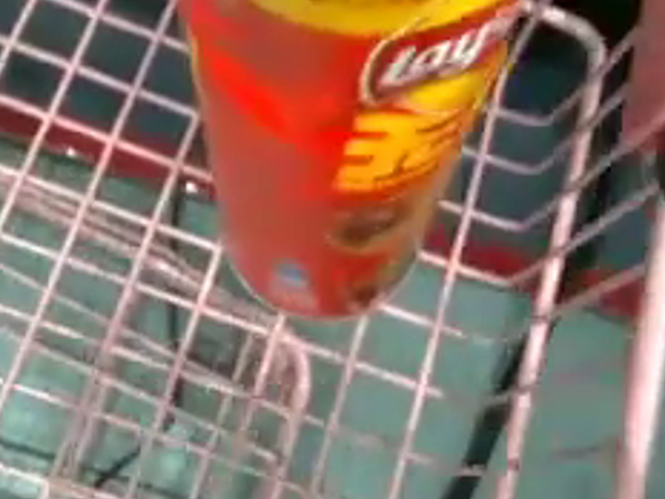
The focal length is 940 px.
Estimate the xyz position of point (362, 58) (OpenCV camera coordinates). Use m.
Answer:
(0.006, -0.034, 0.163)

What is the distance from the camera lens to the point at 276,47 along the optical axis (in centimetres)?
16.6

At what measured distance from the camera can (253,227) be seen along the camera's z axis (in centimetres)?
24.9

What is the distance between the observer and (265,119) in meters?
0.192

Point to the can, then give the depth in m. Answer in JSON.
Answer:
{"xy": [362, 24], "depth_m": 0.154}

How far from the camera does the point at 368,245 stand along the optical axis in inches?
9.85

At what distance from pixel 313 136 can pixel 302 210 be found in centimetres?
3.9

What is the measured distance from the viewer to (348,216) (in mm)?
228

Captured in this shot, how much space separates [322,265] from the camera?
0.850 feet

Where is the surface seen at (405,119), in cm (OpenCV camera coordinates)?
(1.5, -2.6, 18.8)

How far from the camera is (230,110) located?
0.198 metres

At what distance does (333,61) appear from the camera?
0.541ft
